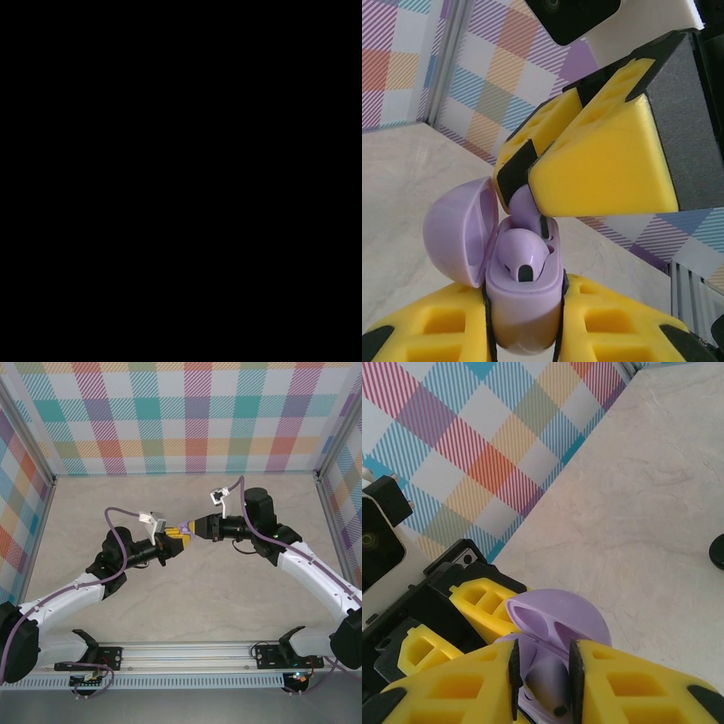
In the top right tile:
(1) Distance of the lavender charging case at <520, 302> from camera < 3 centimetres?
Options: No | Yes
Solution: No
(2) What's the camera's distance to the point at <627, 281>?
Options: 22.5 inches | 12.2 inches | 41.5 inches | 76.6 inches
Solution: 22.5 inches
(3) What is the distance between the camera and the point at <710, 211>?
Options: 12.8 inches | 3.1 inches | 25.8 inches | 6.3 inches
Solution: 25.8 inches
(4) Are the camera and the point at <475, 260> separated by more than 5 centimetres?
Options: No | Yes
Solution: Yes
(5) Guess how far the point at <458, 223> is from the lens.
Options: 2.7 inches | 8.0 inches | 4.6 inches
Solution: 2.7 inches
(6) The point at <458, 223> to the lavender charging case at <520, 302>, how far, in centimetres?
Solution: 2.3 centimetres
